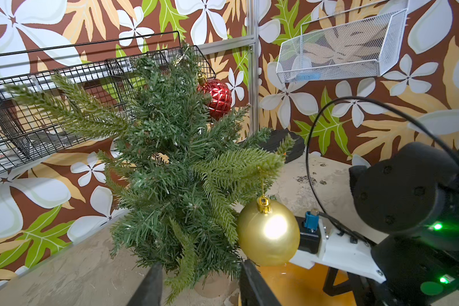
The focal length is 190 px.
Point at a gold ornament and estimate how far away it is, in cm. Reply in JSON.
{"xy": [267, 229], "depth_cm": 16.4}
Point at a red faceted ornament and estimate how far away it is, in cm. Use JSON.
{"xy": [219, 86], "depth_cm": 24.8}
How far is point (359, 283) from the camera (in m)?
0.208
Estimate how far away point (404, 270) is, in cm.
18.4
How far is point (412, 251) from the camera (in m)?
0.182
